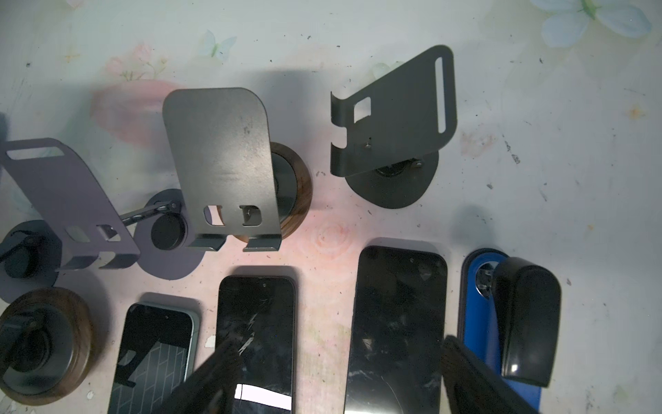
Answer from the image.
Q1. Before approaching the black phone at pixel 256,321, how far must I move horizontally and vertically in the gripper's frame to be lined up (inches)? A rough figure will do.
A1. Move 3 inches left and 3 inches down.

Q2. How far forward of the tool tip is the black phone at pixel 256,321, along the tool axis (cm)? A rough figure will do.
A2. Looks like 8 centimetres.

